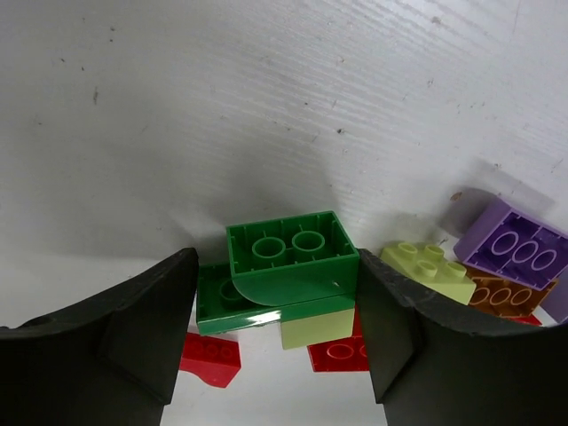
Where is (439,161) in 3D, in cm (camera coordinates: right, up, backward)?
(6.7, 2.4, -15.0)

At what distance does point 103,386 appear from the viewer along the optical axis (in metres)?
0.07

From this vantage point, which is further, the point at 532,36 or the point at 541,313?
the point at 541,313

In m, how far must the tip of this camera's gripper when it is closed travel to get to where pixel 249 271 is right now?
0.02

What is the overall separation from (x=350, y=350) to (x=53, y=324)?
135mm

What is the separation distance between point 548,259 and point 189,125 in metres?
0.18

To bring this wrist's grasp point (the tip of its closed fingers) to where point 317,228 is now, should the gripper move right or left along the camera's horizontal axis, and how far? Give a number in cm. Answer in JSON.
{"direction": "right", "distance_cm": 1.9}

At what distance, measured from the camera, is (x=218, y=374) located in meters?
0.18

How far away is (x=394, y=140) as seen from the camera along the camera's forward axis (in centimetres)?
14.0

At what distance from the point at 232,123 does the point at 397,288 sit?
0.08m

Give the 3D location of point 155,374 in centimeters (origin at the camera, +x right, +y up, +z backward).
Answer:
(-3.9, -4.6, -10.1)

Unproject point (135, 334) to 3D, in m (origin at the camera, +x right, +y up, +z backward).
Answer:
(-0.039, -0.030, -0.089)

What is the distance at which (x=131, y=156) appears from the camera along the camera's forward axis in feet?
0.40

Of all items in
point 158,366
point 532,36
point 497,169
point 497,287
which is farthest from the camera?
point 497,287

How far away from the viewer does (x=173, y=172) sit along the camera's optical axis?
0.13 metres

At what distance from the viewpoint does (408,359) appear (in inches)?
2.94

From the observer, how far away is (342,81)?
123 mm

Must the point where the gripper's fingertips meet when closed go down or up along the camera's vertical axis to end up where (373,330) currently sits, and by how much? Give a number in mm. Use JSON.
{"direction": "down", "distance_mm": 18}

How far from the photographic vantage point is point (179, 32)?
104mm

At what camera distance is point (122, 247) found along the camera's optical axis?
14.1 cm

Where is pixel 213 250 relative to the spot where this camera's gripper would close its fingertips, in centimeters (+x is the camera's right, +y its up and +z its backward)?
(-2.6, 0.2, -0.2)

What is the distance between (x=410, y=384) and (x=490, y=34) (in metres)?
0.12

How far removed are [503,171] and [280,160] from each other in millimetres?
107

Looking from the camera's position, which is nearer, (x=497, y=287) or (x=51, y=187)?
(x=51, y=187)

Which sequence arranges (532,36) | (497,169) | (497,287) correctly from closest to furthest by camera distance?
(532,36) → (497,169) → (497,287)

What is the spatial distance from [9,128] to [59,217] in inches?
1.36

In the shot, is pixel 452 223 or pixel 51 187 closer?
pixel 51 187
